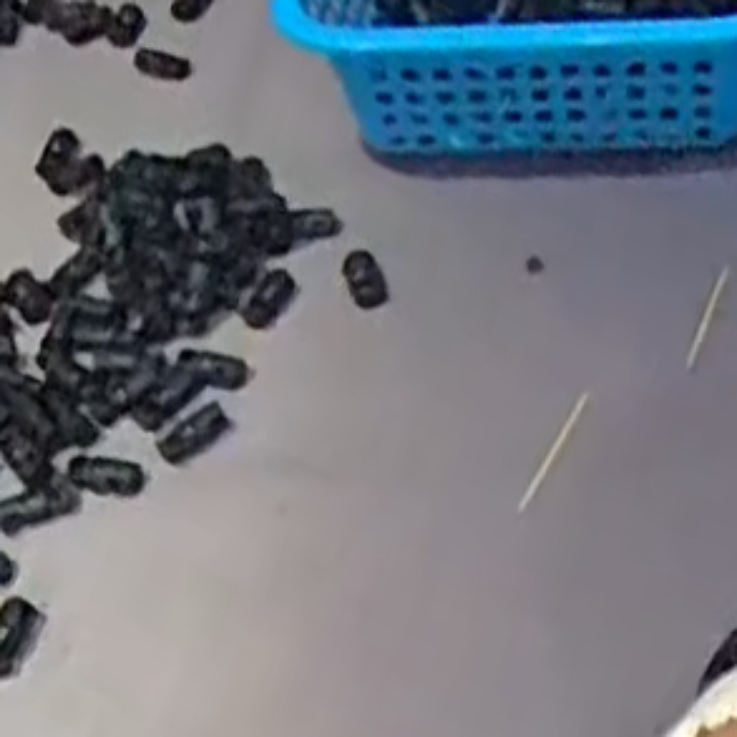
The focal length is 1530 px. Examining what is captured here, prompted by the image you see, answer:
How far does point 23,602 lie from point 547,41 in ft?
0.966

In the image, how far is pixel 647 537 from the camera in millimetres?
515

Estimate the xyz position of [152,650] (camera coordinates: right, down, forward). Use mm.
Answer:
(-72, 94, 514)

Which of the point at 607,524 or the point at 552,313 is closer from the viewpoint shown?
the point at 607,524

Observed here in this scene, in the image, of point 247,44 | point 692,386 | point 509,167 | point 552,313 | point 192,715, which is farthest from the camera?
point 247,44

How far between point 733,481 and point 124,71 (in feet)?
1.302

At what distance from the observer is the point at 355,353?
60.9 cm

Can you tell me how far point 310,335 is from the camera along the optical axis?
61.4 cm

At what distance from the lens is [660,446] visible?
1.784 feet

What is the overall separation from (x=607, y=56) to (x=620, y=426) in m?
0.159

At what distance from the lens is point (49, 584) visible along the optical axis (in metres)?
0.537

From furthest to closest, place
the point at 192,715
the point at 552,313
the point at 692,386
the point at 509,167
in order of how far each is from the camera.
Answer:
the point at 509,167
the point at 552,313
the point at 692,386
the point at 192,715

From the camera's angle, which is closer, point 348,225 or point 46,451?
point 46,451

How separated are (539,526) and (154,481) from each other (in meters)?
0.141

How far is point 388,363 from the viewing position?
1.983ft

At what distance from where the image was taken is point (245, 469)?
567 mm

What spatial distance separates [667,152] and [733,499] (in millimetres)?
195

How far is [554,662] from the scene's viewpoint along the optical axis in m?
0.482

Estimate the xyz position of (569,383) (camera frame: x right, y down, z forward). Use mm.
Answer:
(77, 6, 580)

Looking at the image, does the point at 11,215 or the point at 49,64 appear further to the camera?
the point at 49,64

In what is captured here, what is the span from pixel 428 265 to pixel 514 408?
8.5cm

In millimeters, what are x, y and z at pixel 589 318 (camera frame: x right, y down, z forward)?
(89, -20, 612)

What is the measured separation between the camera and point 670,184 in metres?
0.658
